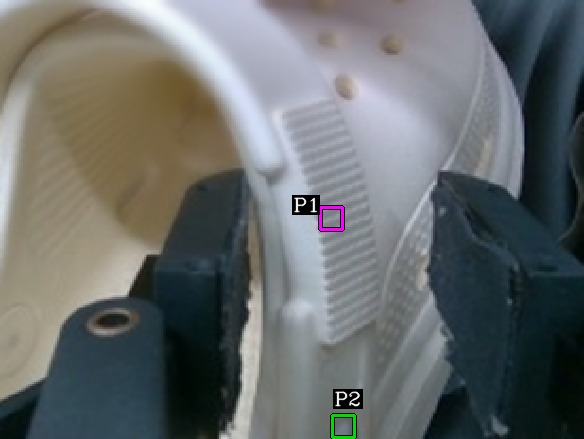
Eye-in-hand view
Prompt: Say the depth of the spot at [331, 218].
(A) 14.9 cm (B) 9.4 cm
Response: (B) 9.4 cm

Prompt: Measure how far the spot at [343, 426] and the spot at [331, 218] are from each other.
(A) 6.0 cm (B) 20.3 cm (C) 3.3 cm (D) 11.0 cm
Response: (C) 3.3 cm

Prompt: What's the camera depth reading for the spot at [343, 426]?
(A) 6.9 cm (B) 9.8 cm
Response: (B) 9.8 cm

